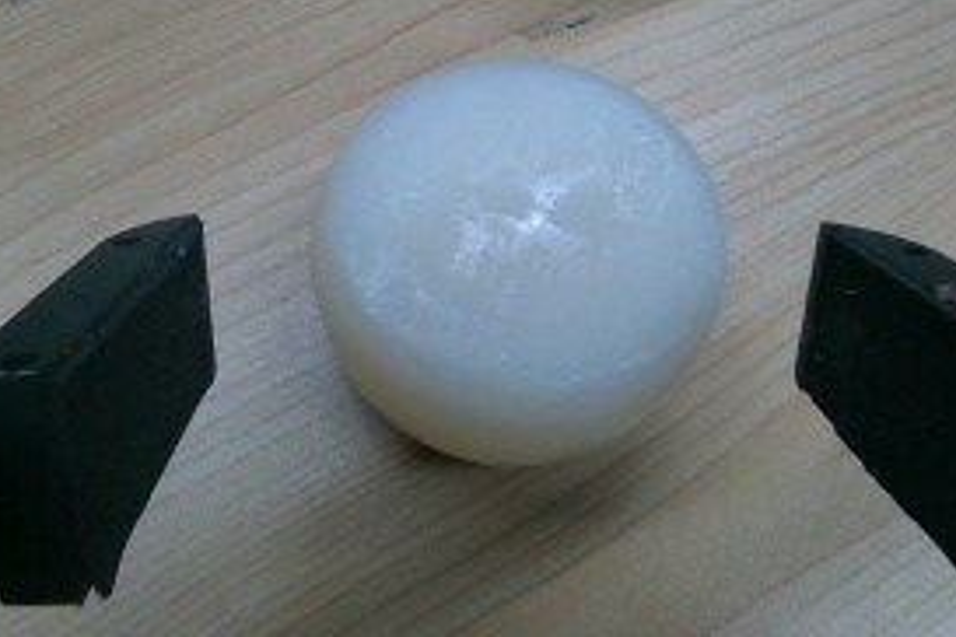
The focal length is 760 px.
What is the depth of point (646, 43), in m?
0.180
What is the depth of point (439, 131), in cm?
11.9
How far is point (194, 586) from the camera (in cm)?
12.2
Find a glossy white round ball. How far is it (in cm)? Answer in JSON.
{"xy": [520, 257], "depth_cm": 10.8}
